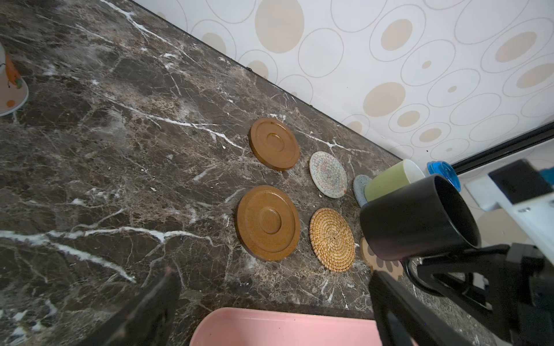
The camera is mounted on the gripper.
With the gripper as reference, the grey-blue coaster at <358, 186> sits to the right.
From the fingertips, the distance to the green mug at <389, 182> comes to 38.6 cm.
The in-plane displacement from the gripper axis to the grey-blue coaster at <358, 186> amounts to 20.3 cm right and 14.5 cm down.
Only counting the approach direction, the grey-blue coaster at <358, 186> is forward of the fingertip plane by 33.2 cm.
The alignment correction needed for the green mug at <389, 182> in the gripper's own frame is 24.0 cm right and 10.7 cm down.
